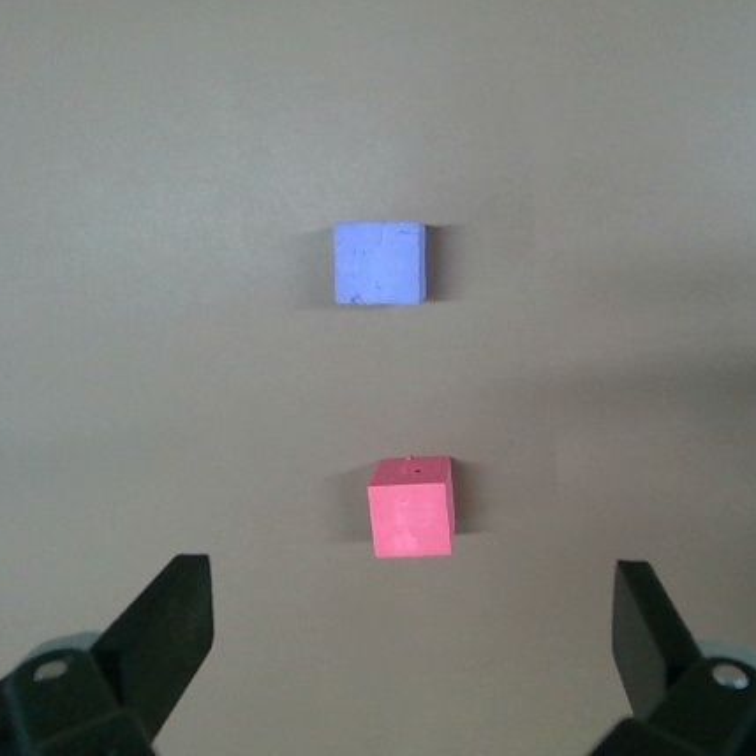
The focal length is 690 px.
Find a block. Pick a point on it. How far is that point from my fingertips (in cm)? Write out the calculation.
Where the fingertips would meet: pixel (413, 598), depth ≈ 16.4 cm
Block: pixel (409, 490), depth ≈ 51.8 cm
Forward = object depth - fingertip depth = 51.8 - 16.4 = 35.4 cm
Right of the fingertips ≈ -2.5 cm
Down from the fingertips ≈ 5.1 cm
Straight-line distance = √(forward² + right² + down²) = √(35.4² + (-2.5)² + 5.1²) = 35.9 cm
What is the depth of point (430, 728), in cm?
61.6
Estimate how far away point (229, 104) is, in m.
0.535
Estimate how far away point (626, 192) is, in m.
0.533
